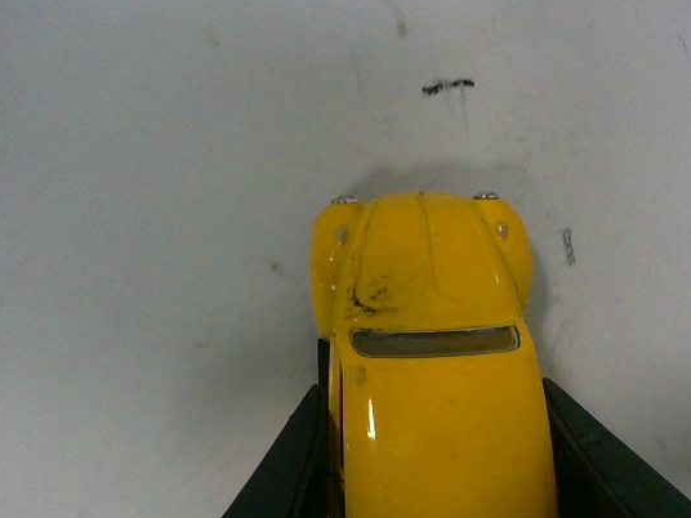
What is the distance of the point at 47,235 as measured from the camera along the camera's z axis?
0.414ft

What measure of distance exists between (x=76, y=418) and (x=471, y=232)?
94 mm

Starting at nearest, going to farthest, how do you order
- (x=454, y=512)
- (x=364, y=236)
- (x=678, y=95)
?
(x=454, y=512), (x=364, y=236), (x=678, y=95)

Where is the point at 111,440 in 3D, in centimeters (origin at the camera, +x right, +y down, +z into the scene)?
(-5.1, 4.0, 11.2)

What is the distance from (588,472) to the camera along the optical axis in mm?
71

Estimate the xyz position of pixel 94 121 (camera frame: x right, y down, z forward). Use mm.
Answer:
(-64, -35, 135)

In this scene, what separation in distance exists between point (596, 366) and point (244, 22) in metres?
0.129

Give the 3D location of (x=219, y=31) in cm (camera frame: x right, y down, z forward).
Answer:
(-3.4, -6.2, 14.4)

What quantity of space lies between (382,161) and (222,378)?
6.6 cm

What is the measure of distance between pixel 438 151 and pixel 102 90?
3.52 inches

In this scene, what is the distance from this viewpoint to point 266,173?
0.131 meters

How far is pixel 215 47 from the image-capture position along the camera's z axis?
0.143 m

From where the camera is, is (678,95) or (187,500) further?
(678,95)

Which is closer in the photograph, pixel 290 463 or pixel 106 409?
pixel 290 463

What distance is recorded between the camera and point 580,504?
7.4cm

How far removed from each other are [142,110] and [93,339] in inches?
2.36

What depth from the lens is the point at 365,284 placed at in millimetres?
92

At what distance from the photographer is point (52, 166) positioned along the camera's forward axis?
13.2 centimetres

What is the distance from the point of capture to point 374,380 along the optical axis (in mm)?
81

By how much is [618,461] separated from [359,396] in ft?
0.128

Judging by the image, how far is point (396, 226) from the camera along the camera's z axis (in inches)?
3.88

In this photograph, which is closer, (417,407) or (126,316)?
(417,407)

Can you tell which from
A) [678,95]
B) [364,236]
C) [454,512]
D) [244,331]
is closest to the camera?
[454,512]
